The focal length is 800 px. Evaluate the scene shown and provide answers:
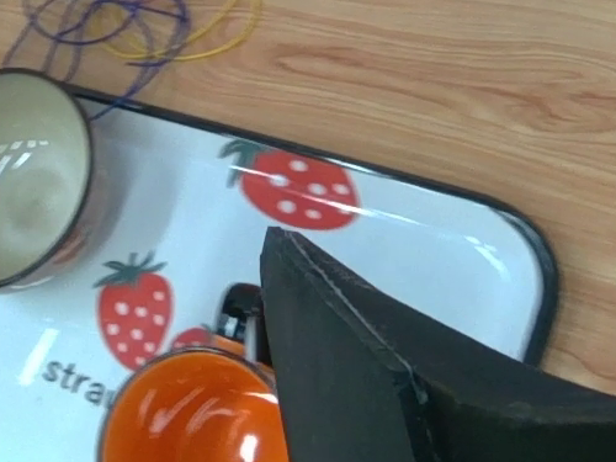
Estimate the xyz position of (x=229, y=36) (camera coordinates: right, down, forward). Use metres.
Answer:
(-0.047, -0.118, 0.480)

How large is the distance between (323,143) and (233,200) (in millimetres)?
58

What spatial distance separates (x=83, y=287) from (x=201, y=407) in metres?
0.132

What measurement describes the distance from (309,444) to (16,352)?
37.5cm

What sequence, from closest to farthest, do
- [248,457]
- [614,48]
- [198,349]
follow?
1. [198,349]
2. [248,457]
3. [614,48]

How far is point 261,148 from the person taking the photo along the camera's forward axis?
441 mm

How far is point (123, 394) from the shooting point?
13.41 inches

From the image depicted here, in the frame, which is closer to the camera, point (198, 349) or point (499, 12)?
point (198, 349)

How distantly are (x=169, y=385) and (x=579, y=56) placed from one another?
261 mm

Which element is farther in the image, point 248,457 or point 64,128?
point 64,128

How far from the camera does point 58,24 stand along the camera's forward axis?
0.512 meters

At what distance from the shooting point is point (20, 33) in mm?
515

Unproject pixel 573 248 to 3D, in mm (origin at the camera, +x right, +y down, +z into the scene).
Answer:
(118, 6, 409)

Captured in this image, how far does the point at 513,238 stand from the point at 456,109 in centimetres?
7.8

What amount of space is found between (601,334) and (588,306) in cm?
1.3

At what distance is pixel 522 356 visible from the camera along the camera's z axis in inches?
15.19

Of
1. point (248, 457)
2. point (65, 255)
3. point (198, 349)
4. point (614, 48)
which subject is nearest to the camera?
point (198, 349)

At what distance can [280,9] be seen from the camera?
0.477m

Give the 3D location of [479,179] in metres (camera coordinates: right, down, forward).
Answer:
(0.082, -0.027, 0.426)

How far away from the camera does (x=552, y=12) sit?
0.441m

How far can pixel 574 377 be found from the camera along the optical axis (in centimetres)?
39.4

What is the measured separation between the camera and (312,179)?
435 mm
